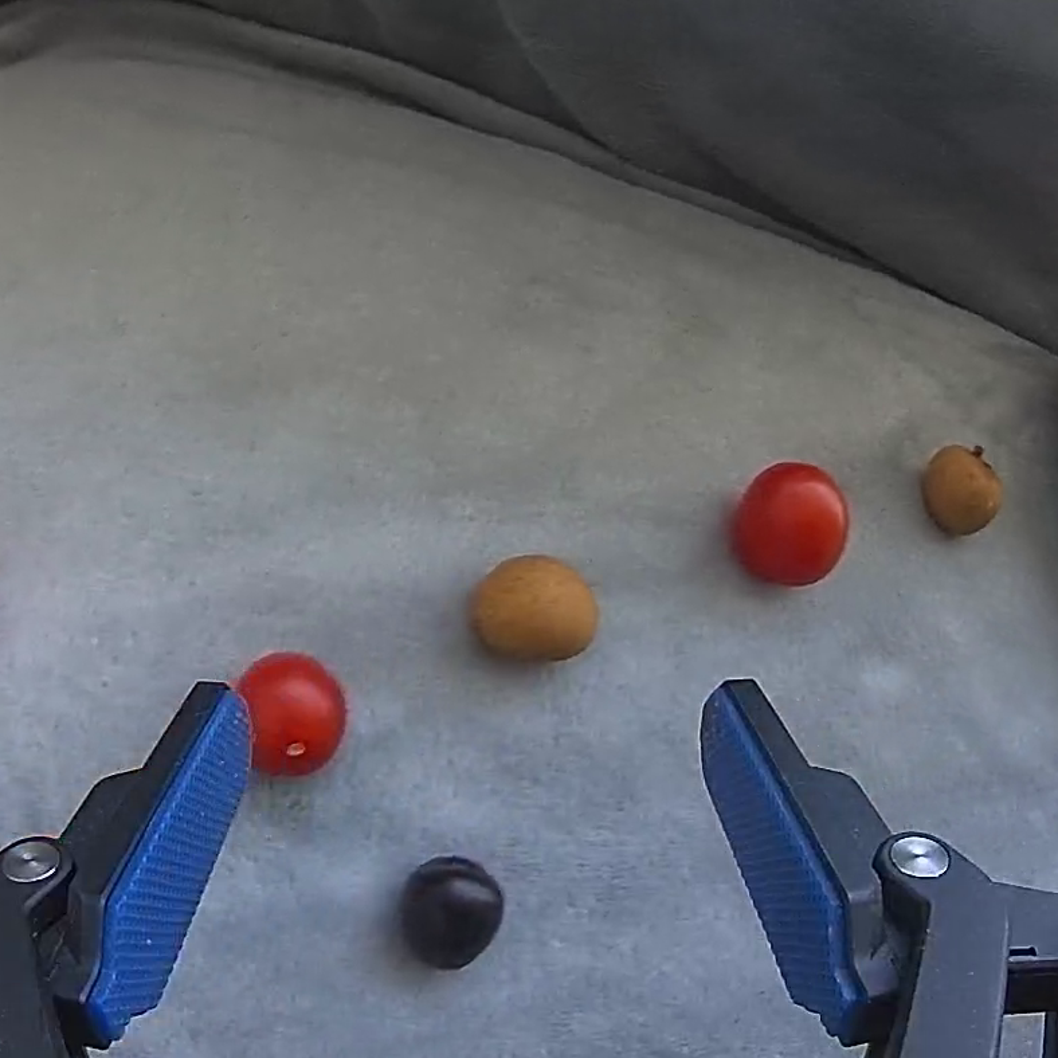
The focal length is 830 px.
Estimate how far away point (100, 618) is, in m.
0.168
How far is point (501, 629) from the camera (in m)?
0.181
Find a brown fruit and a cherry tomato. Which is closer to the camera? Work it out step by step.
Brown fruit: pixel (536, 607), depth ≈ 17.9 cm
Cherry tomato: pixel (790, 516), depth ≈ 20.3 cm
Depths: 17.9 < 20.3
Answer: brown fruit
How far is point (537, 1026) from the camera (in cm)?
15.2
